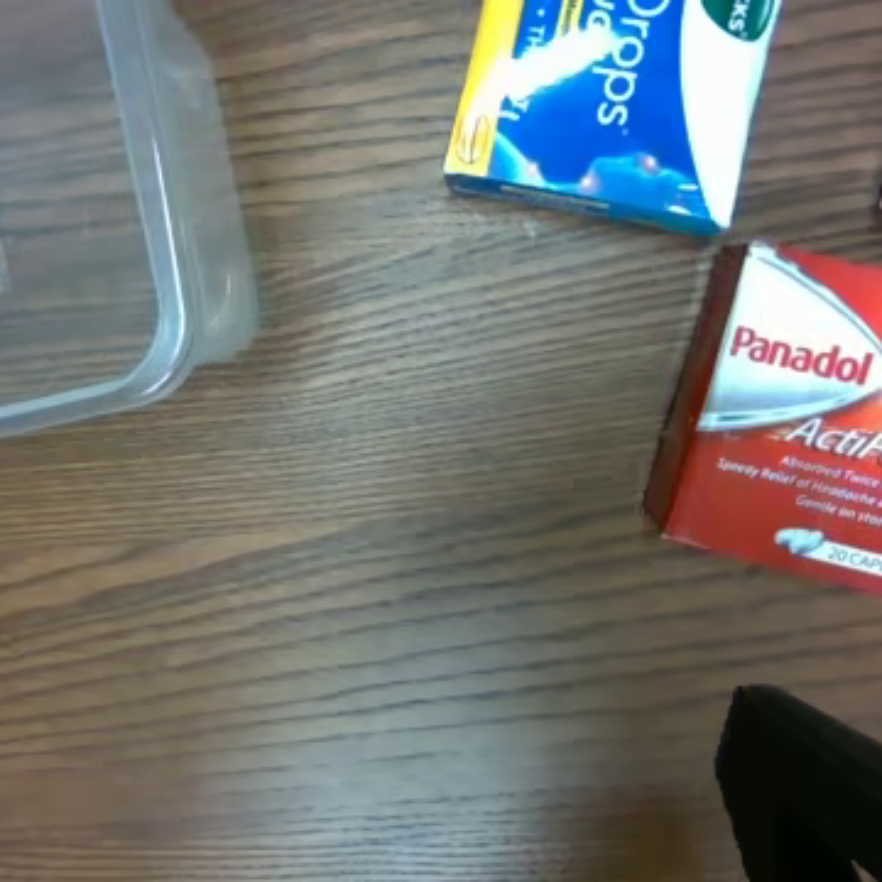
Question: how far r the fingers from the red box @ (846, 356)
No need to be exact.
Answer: 19 cm

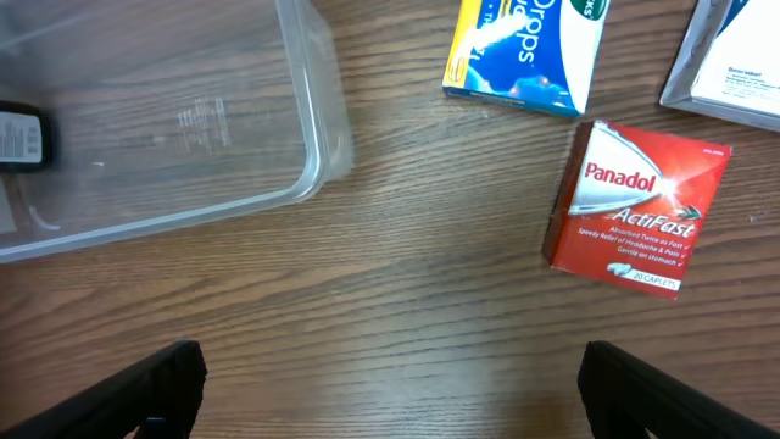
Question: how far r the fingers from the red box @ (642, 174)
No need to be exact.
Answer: 19 cm

